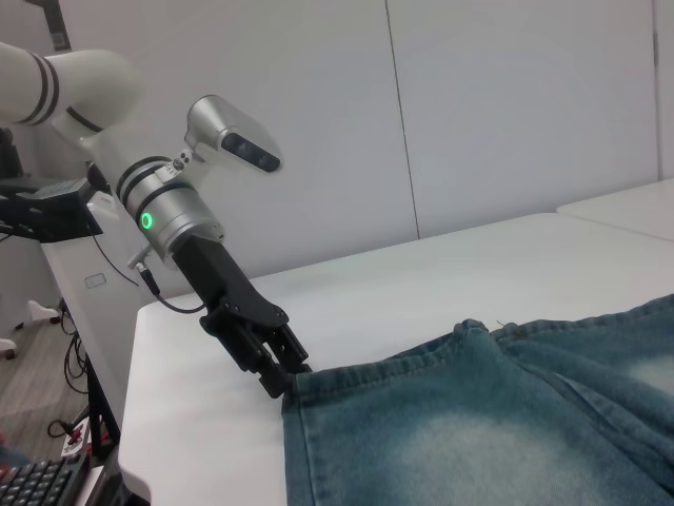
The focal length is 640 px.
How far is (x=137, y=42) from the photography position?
0.810 m

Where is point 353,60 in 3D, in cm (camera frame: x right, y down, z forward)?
(1.3, -26.1, 86.1)

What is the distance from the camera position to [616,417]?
0.399 m

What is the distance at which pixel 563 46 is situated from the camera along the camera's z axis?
909mm

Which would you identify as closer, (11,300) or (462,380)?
(462,380)

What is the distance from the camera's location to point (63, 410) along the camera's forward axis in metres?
1.876

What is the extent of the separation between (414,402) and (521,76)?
0.598 meters

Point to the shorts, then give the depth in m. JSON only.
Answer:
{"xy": [504, 422], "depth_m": 0.429}

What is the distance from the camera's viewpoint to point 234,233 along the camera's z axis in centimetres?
89.8

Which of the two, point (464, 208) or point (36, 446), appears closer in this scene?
point (464, 208)

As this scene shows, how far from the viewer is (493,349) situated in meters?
0.507

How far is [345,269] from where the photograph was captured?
0.860 m

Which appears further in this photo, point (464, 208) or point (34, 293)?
point (34, 293)

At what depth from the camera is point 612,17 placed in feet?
2.983

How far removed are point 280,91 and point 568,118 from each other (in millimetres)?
422

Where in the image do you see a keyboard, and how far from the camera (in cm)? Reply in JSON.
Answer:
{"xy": [33, 485], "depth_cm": 46.1}

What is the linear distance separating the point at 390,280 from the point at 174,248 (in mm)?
320

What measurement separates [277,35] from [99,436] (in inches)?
28.66

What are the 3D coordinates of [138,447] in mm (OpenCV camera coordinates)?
(-158, 148, 494)
